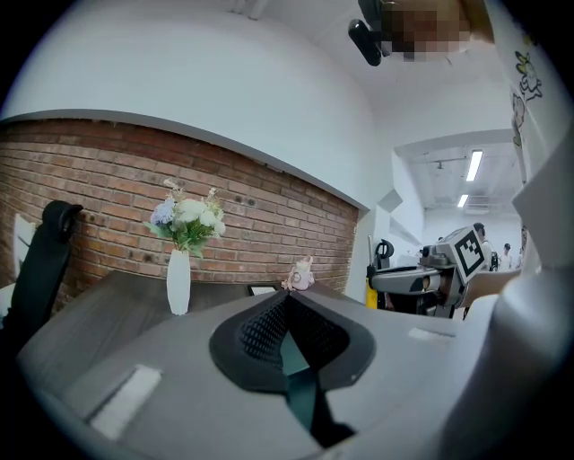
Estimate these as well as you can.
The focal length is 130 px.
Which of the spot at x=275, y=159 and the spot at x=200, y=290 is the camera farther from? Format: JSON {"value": "spot at x=275, y=159"}
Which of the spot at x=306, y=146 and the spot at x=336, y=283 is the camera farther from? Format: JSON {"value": "spot at x=336, y=283"}
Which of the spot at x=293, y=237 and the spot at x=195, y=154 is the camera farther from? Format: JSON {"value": "spot at x=293, y=237"}
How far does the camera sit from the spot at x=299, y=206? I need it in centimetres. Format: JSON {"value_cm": 87.5}
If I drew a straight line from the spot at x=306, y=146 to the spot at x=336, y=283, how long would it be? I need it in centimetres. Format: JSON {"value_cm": 112.6}
